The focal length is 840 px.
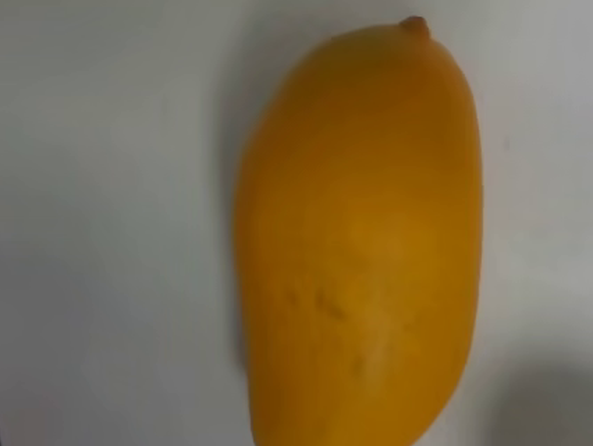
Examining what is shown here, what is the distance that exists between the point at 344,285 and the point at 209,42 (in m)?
0.089

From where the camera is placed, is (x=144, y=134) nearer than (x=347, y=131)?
No

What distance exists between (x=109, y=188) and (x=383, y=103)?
0.099 metres

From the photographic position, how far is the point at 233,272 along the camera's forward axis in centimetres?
24.9

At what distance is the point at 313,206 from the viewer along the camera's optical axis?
186mm

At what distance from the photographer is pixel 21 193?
250 mm

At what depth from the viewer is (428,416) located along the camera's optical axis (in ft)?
0.677

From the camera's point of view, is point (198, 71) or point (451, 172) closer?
point (451, 172)

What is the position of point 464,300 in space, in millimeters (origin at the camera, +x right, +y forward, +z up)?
(41, 201, -19)

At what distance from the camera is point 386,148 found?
0.599ft

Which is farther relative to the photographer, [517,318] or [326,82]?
[517,318]

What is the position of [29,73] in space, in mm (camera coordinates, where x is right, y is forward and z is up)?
(-75, 245, 42)

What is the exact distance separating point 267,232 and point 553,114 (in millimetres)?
94

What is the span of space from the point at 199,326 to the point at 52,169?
0.063 meters

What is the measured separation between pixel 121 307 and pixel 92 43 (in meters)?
0.076

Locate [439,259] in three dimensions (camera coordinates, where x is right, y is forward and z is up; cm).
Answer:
(3.3, 19.0, -0.8)

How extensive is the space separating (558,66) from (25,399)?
0.185 m

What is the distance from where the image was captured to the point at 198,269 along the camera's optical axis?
0.249 meters

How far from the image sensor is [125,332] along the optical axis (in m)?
0.254

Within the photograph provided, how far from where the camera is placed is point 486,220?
23.9 centimetres

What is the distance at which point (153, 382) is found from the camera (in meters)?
0.256
